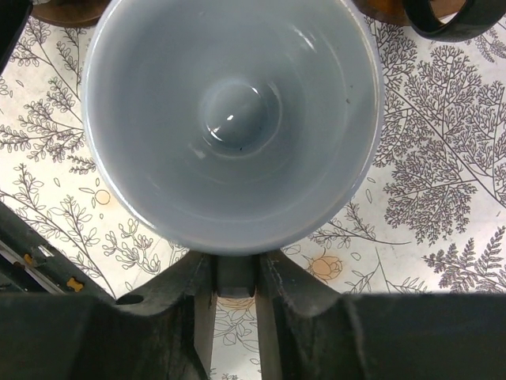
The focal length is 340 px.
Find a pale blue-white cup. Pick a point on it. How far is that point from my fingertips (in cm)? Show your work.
Where the fingertips would meet: pixel (235, 236), depth ~ 14.9 cm
Pale blue-white cup: pixel (232, 87), depth ~ 12.4 cm
Forward = object depth - fingertip depth = 12.4 - 14.9 = -2.5 cm
Right of the fingertips ~ -0.1 cm
Down from the fingertips ~ -5.7 cm
Distance = sqrt(forward**2 + right**2 + down**2) = sqrt((-2.5)**2 + (-0.1)**2 + (-5.7)**2) = 6.2 cm
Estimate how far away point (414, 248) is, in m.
0.216
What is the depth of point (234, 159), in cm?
12.3
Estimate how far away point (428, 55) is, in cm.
19.3
